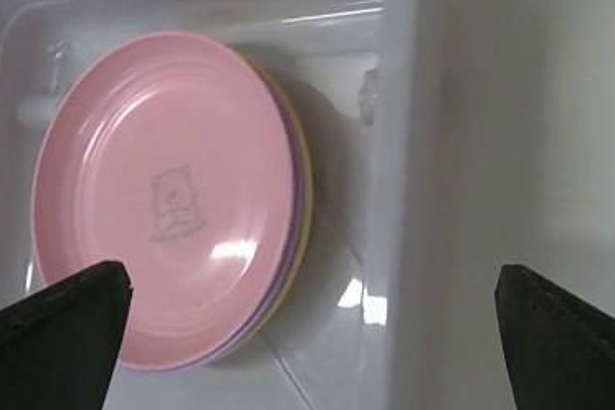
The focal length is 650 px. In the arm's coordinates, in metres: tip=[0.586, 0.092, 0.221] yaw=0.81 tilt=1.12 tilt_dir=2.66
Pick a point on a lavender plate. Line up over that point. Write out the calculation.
Lavender plate: at (291, 230)
Where the gripper would land: (522, 297)
Offset right in the image ≈ -0.105 m
Offset up in the image ≈ 0.034 m
Image right, in the arm's axes = (cos(yaw), sin(yaw)) = (cos(0.81), sin(0.81)) = (0.689, 0.724)
Image up, in the arm's axes = (-sin(yaw), cos(yaw)) = (-0.724, 0.689)
Move = offset right × image right + offset up × image up = -0.105 × (0.689, 0.724) + 0.034 × (-0.724, 0.689) = (-0.097, -0.053) m
Goal = tip + move = (0.586, 0.092) + (-0.097, -0.053) = (0.489, 0.039) m
Distance to move = √((-0.097)² + (-0.053)²) = 0.111 m
Lined up before moving (within 0.02 m)? 0.111 ≥ 0.02, so no
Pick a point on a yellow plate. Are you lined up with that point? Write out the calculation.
Yellow plate: at (305, 167)
Where the gripper would land: (522, 297)
Offset right in the image ≈ -0.100 m
Offset up in the image ≈ 0.067 m
Image right, in the arm's axes = (cos(yaw), sin(yaw)) = (cos(0.81), sin(0.81)) = (0.689, 0.724)
Image up, in the arm's axes = (-sin(yaw), cos(yaw)) = (-0.724, 0.689)
Move = offset right × image right + offset up × image up = -0.100 × (0.689, 0.724) + 0.067 × (-0.724, 0.689) = (-0.117, -0.026) m
Goal = tip + move = (0.586, 0.092) + (-0.117, -0.026) = (0.469, 0.066) m
Distance to move = √((-0.117)² + (-0.026)²) = 0.120 m
Lined up (within 0.02 m)? 0.120 ≥ 0.02, so no
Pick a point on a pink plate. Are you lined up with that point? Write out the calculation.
Pink plate: at (164, 200)
Where the gripper would land: (522, 297)
Offset right in the image ≈ -0.207 m
Offset up in the image ≈ 0.059 m
Image right, in the arm's axes = (cos(yaw), sin(yaw)) = (cos(0.81), sin(0.81)) = (0.689, 0.724)
Image up, in the arm's axes = (-sin(yaw), cos(yaw)) = (-0.724, 0.689)
Move = offset right × image right + offset up × image up = -0.207 × (0.689, 0.724) + 0.059 × (-0.724, 0.689) = (-0.185, -0.109) m
Goal = tip + move = (0.586, 0.092) + (-0.185, -0.109) = (0.401, -0.017) m
Distance to move = √((-0.185)² + (-0.109)²) = 0.215 m
Lined up (within 0.02 m)? 0.215 ≥ 0.02, so no
